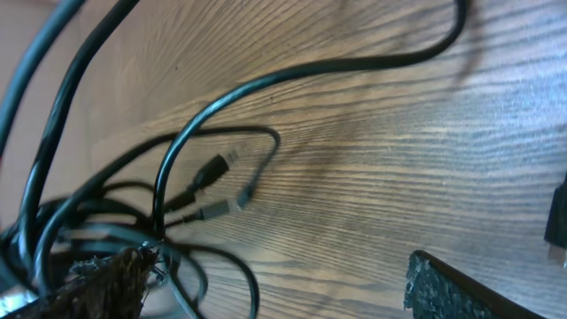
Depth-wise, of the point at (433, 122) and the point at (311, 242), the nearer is the point at (433, 122).
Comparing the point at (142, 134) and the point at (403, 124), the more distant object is the point at (142, 134).
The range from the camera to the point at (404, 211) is 16.9 centimetres.
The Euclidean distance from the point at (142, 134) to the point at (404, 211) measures 45.3 centimetres.
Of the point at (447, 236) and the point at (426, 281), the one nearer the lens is the point at (426, 281).
